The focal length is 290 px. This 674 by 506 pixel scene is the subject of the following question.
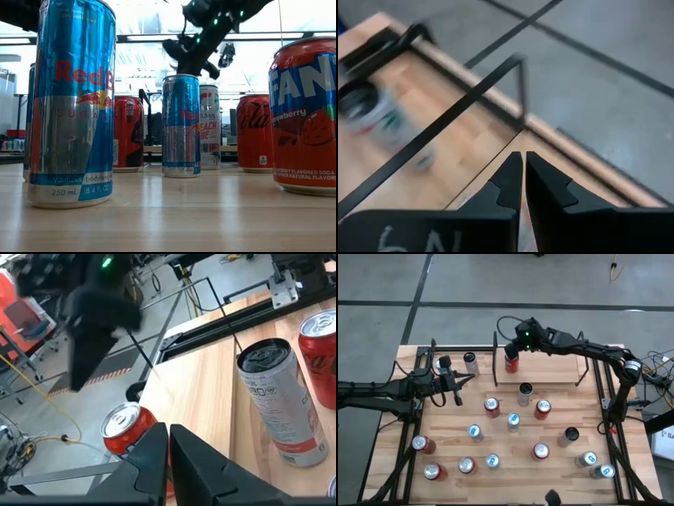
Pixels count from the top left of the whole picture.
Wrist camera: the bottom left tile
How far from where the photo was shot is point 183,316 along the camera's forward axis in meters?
3.49

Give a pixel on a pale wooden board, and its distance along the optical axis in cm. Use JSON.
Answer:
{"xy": [197, 391], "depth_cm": 52.0}

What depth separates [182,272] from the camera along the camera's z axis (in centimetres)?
116.9

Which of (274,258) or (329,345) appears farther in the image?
(274,258)

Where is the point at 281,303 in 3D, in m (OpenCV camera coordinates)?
(0.246, -0.169, 0.662)

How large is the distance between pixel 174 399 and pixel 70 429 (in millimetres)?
2429

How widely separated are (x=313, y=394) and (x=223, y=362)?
16.5 cm

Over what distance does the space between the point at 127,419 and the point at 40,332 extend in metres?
5.39

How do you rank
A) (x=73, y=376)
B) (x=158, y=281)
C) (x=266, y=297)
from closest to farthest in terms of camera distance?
(x=73, y=376) → (x=266, y=297) → (x=158, y=281)

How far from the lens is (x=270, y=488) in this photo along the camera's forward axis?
62 mm

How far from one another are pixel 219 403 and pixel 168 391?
0.13m

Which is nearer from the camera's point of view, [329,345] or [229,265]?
[329,345]

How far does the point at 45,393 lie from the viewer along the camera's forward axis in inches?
150.26

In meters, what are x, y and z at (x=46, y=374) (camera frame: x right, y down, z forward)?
(-1.903, -0.084, 4.402)

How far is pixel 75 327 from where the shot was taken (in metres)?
0.27

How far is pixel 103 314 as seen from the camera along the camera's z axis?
22.4 cm

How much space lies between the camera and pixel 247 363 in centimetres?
31.3

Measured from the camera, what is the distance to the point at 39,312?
5136 millimetres

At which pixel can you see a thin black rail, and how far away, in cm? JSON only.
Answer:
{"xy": [210, 332], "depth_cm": 73.7}
